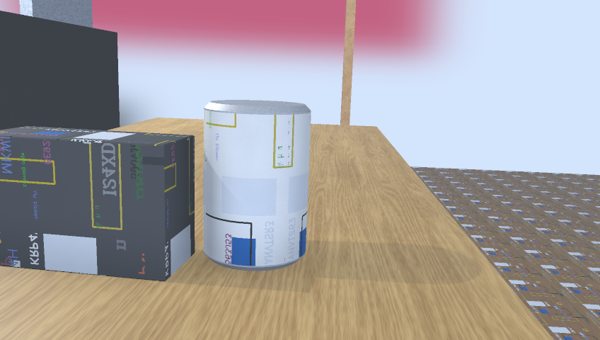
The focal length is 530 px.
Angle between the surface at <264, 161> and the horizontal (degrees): 90°
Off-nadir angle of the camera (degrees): 80°
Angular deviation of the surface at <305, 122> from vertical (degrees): 0°
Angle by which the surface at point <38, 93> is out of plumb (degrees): 0°
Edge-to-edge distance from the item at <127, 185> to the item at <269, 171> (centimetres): 0.6 centimeters
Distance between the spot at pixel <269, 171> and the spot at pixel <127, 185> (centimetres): 8.8 centimeters
